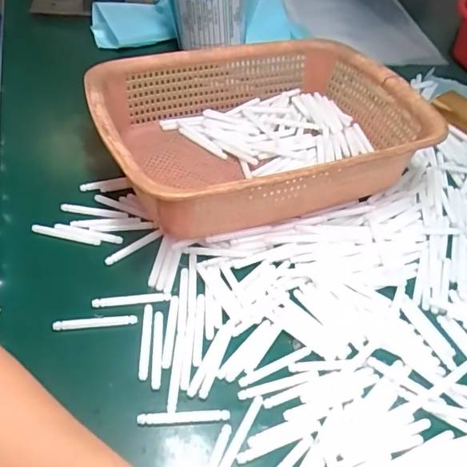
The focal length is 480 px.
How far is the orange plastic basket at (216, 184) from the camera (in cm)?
45.9
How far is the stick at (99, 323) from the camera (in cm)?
34.9
